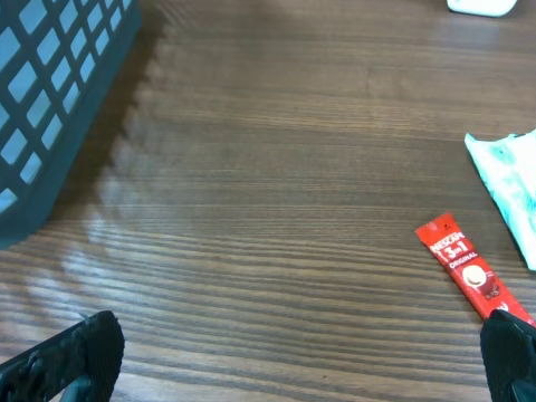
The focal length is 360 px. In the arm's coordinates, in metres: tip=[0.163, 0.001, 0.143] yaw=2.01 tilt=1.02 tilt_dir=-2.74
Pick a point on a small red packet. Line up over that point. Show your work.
Small red packet: pixel (482, 286)
Where the gripper would land: (285, 388)
Offset right in the image ≈ 0.143 m
Offset up in the image ≈ 0.067 m
Image right, in the arm's axes = (cos(yaw), sin(yaw)) = (cos(2.01), sin(2.01)) = (-0.425, 0.905)
Image up, in the arm's axes = (-sin(yaw), cos(yaw)) = (-0.905, -0.425)
Move = offset right × image right + offset up × image up = 0.143 × (-0.425, 0.905) + 0.067 × (-0.905, -0.425) = (-0.121, 0.101) m
Goal = tip + move = (0.163, 0.001) + (-0.121, 0.101) = (0.042, 0.102) m
Distance to move = √((-0.121)² + 0.101²) = 0.158 m
Lined up before moving (within 0.02 m)? 0.158 ≥ 0.02, so no
